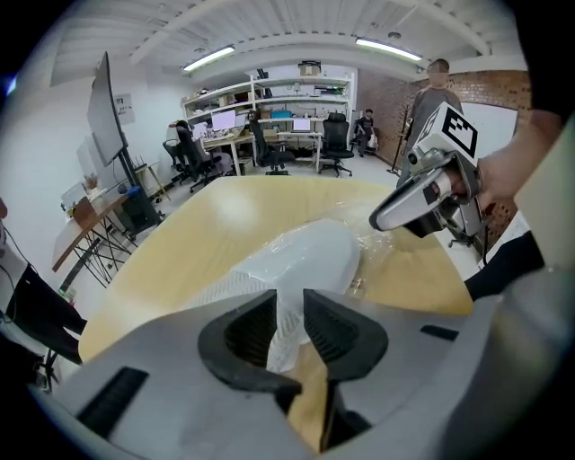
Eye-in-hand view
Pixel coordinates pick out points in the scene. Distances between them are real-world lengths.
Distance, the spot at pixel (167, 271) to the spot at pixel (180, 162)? Roughly 294.6 cm.
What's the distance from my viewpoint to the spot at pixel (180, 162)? Roughly 204.1 cm.
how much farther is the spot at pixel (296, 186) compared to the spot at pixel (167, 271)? Roughly 20.2 cm.
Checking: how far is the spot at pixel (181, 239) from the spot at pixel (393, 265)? Roughly 36.0 cm.
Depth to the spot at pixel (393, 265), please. Roughly 16.5 cm.
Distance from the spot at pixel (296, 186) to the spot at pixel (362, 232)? Roughly 21.8 cm.
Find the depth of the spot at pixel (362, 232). Roughly 21.9 cm.
